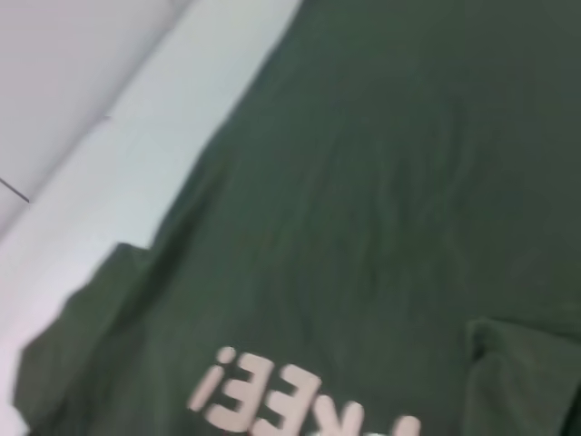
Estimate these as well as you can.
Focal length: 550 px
Q1. Give me the range from the camera to the shirt near x=382, y=183. Measure in cm. A rough figure will do. Number only.
A1. 45

Q2. Quick sanity check: point x=399, y=372 more than 50 cm out from the camera?
A2. nope

Q3. Tell which is farther away: point x=310, y=102 or point x=532, y=118.
A3. point x=310, y=102

